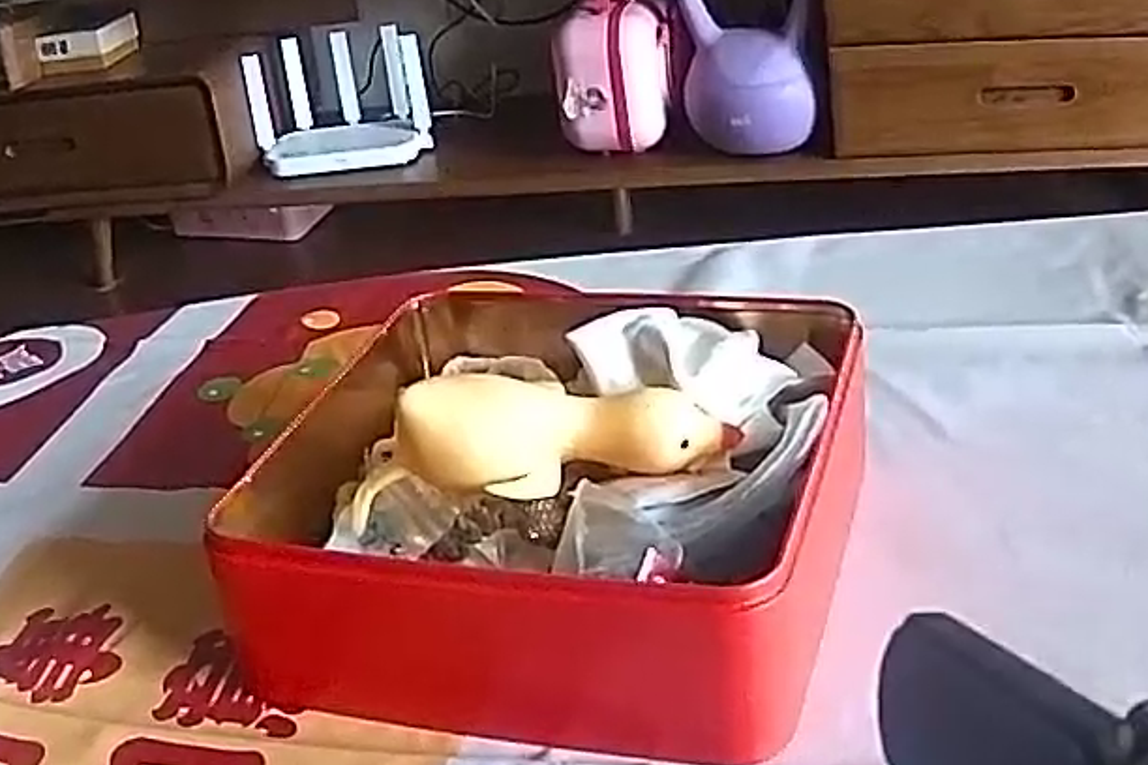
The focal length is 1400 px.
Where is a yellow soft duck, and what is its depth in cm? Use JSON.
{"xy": [499, 437], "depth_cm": 44.6}
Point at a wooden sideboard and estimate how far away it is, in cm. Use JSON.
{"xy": [1042, 21], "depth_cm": 156.8}
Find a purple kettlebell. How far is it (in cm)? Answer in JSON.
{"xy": [749, 98], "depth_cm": 172.8}
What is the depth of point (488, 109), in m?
2.081
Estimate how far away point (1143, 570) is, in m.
0.414
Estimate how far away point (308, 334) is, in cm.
69.0
